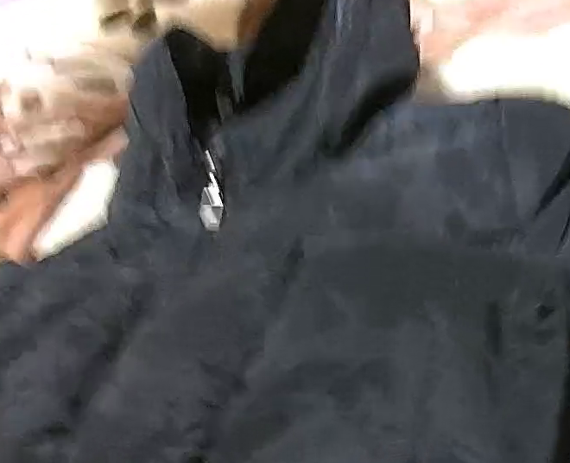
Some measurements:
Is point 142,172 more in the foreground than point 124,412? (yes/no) No.
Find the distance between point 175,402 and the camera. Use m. 0.208 m.
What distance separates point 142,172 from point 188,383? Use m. 0.217 m.
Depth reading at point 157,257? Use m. 0.329 m.
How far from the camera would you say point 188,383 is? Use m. 0.214 m.
